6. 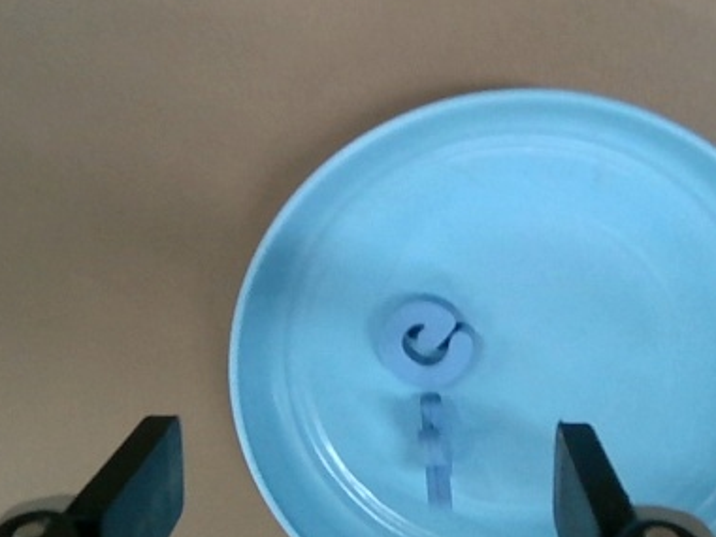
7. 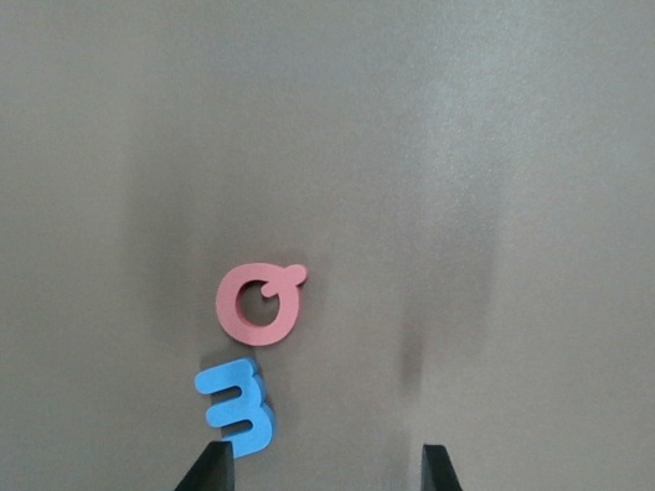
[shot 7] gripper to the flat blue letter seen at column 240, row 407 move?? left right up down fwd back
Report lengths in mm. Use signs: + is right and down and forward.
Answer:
-36, -17, 25
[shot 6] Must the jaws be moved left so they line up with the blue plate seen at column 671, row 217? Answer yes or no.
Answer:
No
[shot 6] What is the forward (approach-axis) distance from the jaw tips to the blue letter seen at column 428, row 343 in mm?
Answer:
90
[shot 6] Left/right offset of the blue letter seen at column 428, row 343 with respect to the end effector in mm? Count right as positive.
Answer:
15
